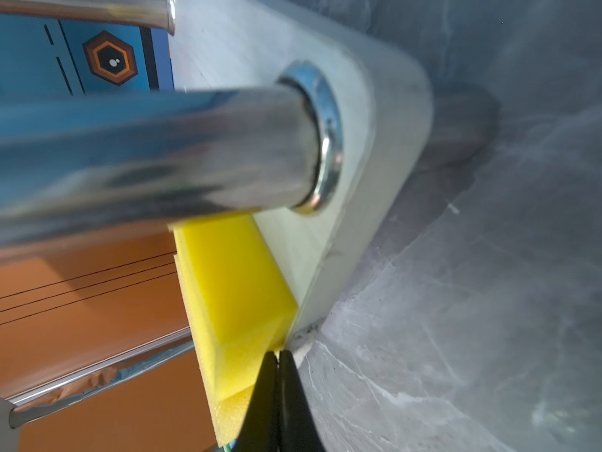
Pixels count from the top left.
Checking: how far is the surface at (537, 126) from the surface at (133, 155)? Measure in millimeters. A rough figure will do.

~98 mm

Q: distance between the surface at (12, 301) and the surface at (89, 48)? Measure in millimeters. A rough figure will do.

~425 mm

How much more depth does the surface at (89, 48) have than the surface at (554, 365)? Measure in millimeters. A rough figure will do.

~138 mm

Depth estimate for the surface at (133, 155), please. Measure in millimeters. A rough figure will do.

~34 mm

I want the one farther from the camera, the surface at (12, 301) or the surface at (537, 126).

The surface at (12, 301)

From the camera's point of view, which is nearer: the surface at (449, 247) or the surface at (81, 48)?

The surface at (449, 247)

